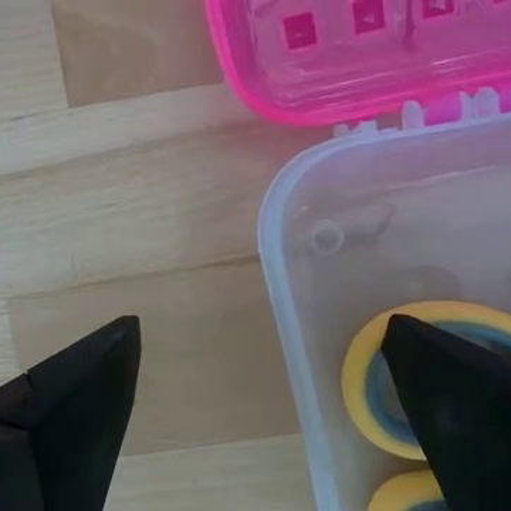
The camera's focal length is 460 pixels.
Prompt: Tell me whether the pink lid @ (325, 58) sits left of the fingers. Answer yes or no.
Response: No

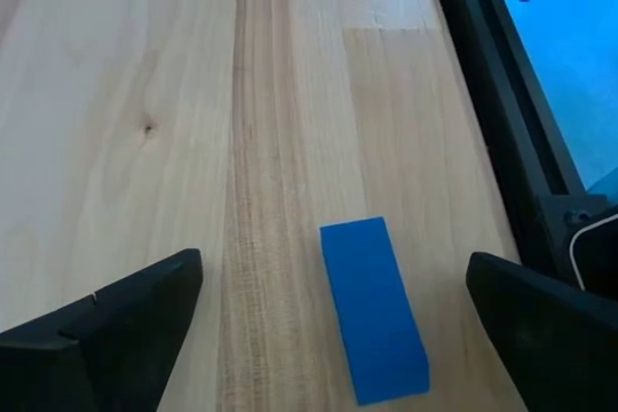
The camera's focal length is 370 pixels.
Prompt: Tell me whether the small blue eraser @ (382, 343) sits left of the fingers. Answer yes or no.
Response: No

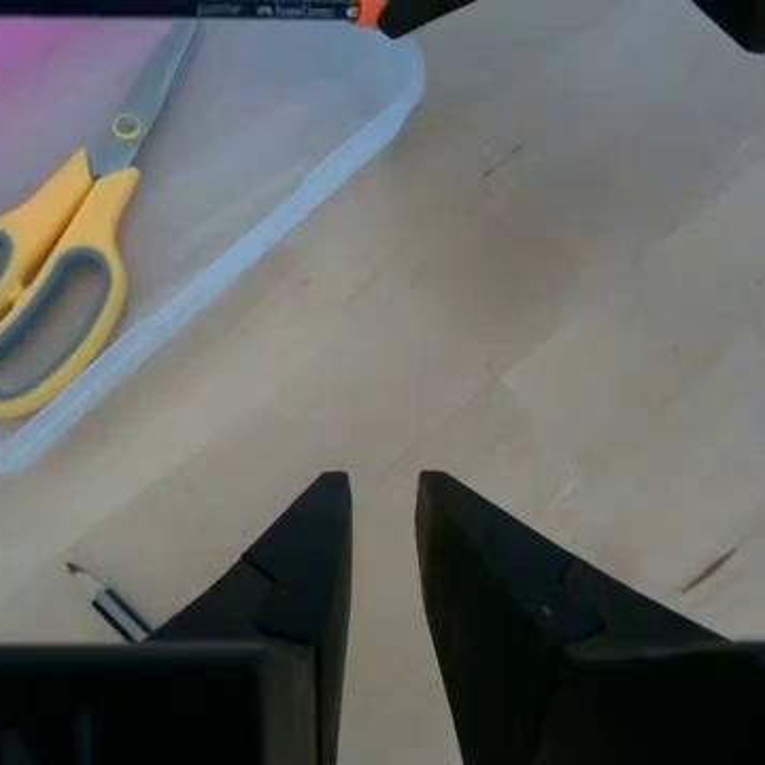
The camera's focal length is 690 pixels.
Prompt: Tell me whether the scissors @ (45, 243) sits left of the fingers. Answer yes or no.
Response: Yes

